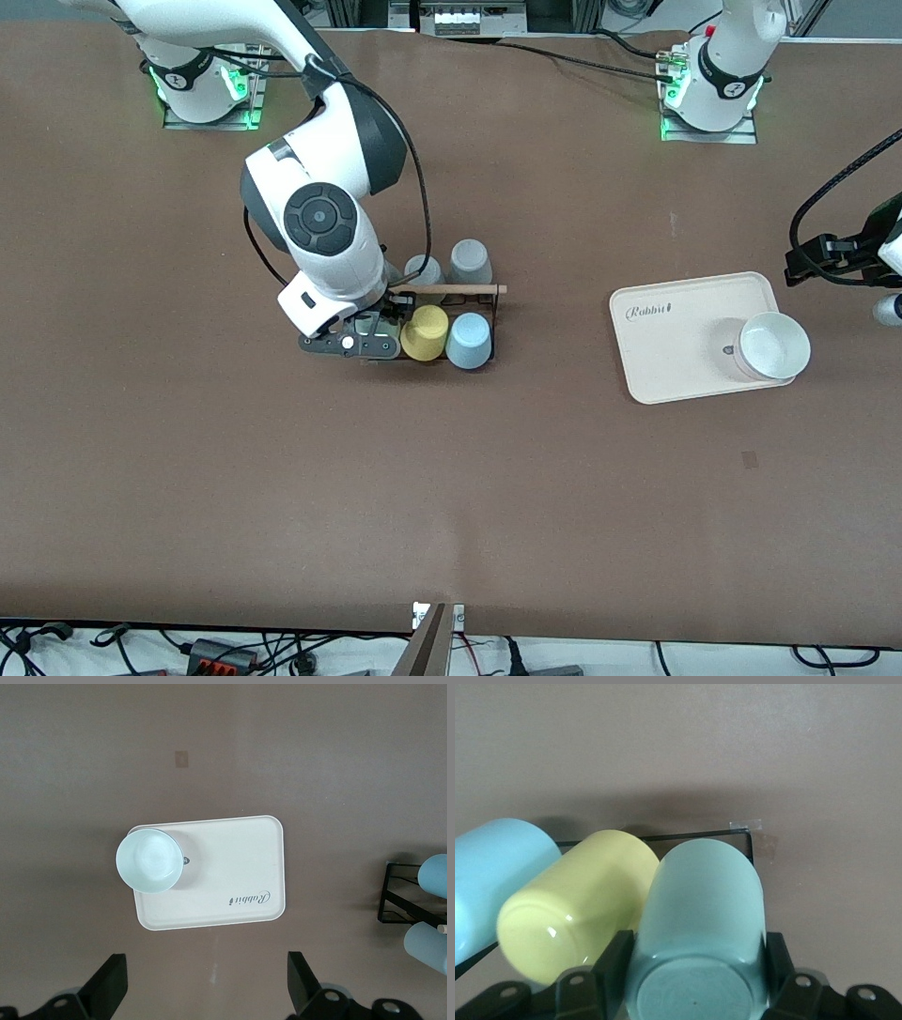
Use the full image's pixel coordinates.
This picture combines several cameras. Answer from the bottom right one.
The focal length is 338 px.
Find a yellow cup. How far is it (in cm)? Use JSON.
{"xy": [574, 915], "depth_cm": 16.0}
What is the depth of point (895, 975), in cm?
35.8
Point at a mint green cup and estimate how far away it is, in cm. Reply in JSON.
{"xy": [696, 911], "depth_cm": 14.3}
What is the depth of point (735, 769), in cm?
30.9
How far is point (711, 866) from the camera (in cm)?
17.9
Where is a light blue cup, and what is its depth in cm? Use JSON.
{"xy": [483, 876], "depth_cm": 18.5}
